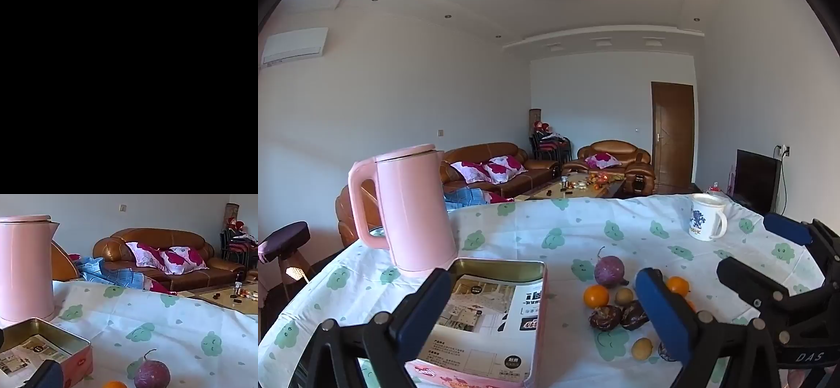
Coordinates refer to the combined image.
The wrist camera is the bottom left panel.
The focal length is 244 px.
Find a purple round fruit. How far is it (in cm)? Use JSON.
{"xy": [152, 376], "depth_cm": 30.5}
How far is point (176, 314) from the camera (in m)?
0.53
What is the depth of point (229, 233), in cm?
422.0
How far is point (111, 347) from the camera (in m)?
0.43
